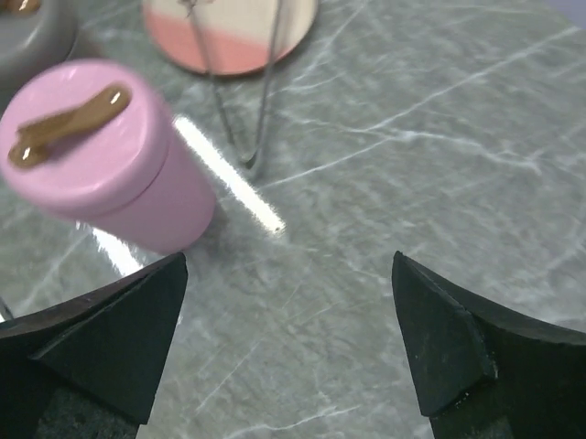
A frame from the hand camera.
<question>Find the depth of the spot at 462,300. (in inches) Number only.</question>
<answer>3.7</answer>
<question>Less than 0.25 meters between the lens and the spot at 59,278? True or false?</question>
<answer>false</answer>
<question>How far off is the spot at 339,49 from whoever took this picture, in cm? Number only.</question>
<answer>43.5</answer>
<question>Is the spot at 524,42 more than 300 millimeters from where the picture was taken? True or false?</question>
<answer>true</answer>
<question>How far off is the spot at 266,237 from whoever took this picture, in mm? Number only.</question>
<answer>374</answer>
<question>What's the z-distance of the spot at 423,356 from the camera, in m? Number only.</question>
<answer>0.111</answer>
